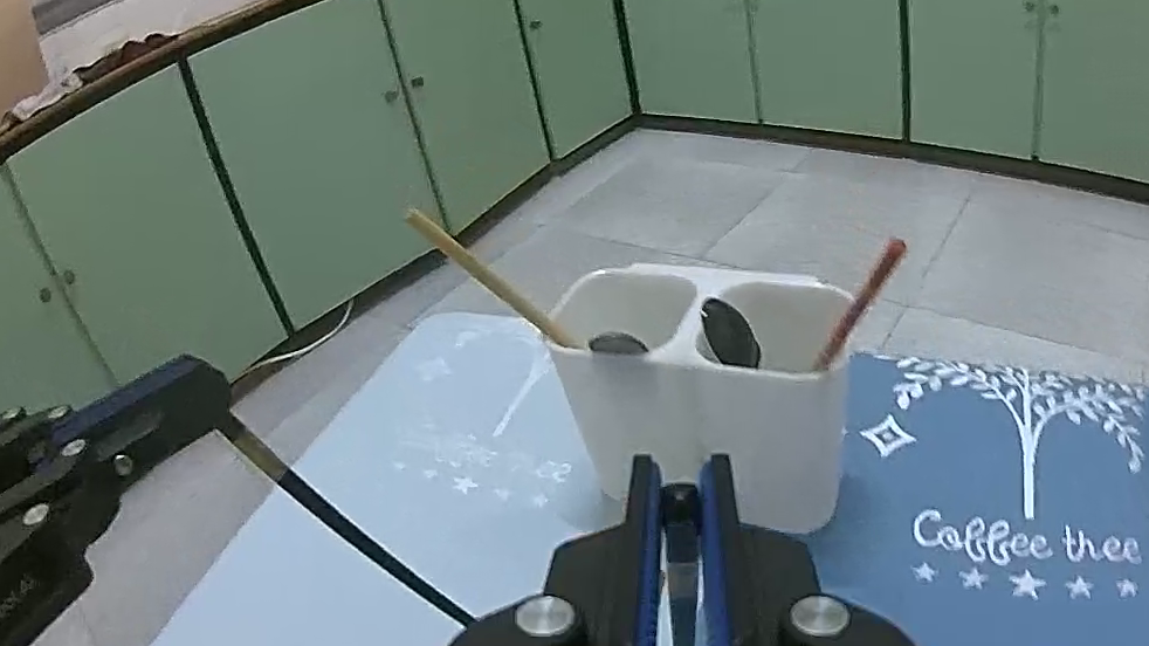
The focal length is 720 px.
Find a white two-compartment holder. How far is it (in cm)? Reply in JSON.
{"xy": [679, 406], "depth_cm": 34.9}
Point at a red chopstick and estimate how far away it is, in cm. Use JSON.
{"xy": [894, 253], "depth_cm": 23.3}
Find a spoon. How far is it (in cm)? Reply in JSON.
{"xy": [724, 327], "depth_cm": 34.9}
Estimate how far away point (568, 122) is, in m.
2.121
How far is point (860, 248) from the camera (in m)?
1.587
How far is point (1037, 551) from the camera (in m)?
0.338
